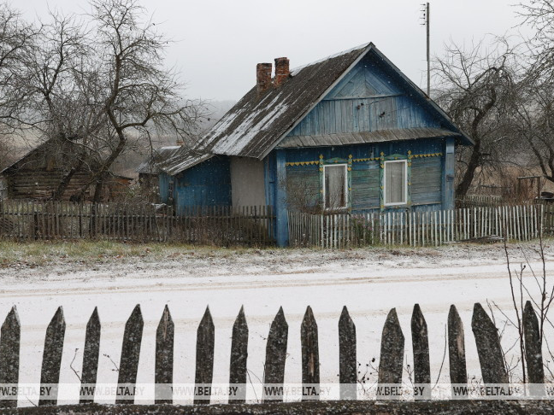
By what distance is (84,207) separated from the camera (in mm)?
19271

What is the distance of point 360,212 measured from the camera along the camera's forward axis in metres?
20.6

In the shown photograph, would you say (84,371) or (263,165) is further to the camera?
(263,165)

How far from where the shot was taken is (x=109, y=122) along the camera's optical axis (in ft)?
73.6

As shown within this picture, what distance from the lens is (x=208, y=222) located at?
1909cm

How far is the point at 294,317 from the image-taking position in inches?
340

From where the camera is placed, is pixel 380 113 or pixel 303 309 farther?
pixel 380 113

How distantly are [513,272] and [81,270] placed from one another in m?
8.44

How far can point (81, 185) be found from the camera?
108ft

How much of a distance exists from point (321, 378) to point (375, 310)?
283cm

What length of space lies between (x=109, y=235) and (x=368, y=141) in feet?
28.1

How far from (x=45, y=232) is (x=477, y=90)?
16.4 m

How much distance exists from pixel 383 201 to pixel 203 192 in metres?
6.94

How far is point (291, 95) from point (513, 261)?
10860 millimetres

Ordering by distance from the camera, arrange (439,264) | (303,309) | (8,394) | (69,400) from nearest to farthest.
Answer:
1. (8,394)
2. (69,400)
3. (303,309)
4. (439,264)

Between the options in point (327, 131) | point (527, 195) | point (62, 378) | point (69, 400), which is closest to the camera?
point (69, 400)

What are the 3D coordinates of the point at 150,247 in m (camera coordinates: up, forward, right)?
(-1.07, 16.86, -3.43)

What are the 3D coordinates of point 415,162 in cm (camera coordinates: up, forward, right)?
(151, 2137, 467)

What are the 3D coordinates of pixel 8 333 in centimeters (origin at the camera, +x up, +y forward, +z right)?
(-74, 365, -158)

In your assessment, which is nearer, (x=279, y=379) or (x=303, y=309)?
(x=279, y=379)

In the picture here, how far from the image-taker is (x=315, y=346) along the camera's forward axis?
152 inches

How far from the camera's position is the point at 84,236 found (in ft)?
62.9

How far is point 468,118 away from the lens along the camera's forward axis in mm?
25601
